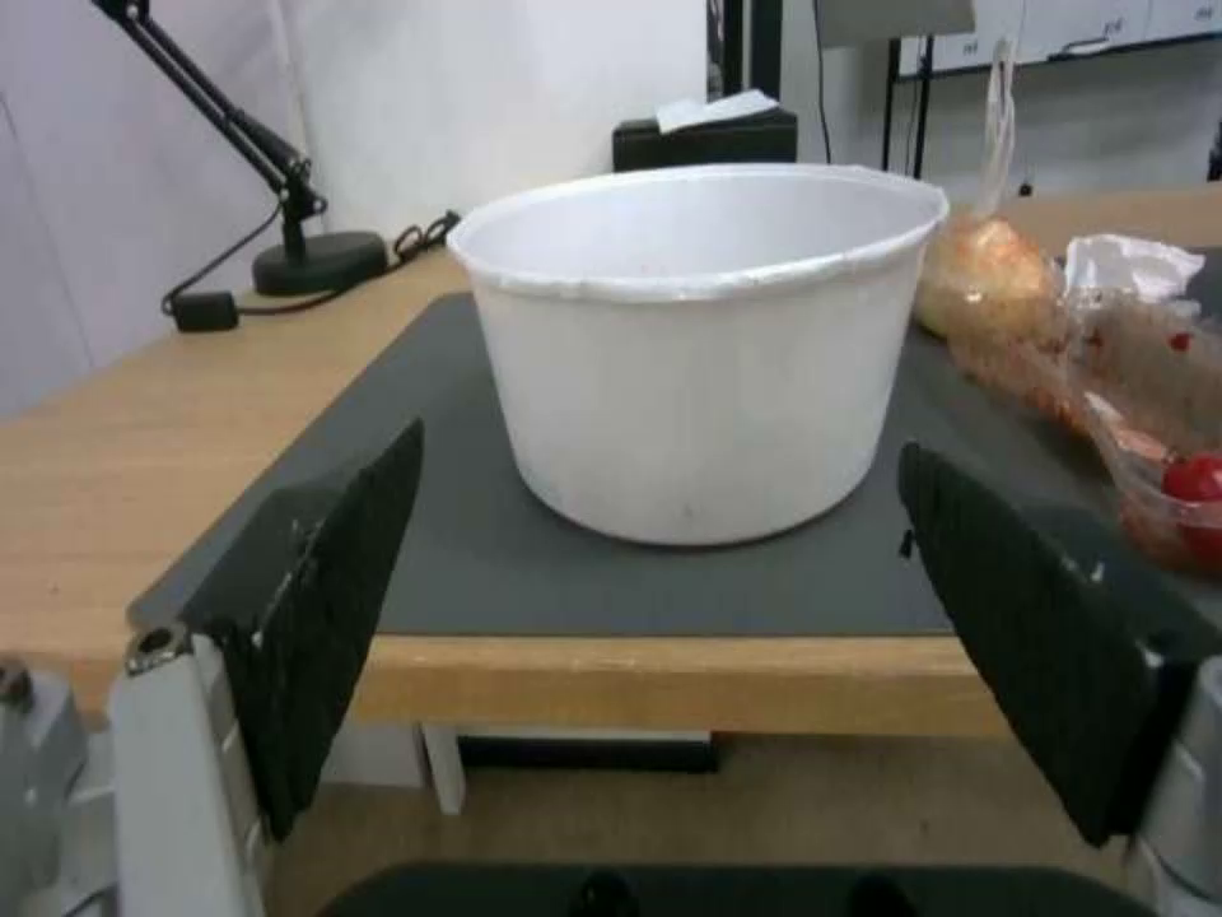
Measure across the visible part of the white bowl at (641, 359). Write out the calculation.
True size ≈ 17.2 cm
Edge pixels: (492, 369), (901, 342)
Size in pixels = √((901 − 492)² + (369 − 342)²) = 410 px
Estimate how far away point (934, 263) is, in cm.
39.8
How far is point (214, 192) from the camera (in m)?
0.855
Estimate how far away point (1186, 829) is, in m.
0.069
